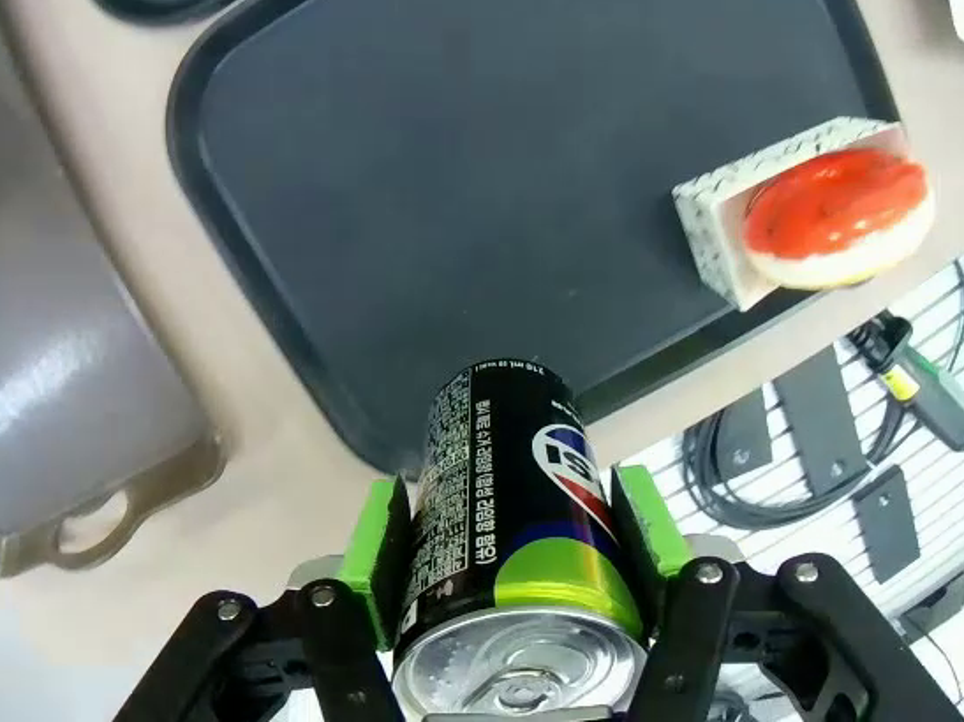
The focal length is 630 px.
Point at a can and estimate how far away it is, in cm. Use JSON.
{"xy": [520, 624], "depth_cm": 9.4}
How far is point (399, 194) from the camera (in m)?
0.30
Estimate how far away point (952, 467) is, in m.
0.58
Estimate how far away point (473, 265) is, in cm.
31.3
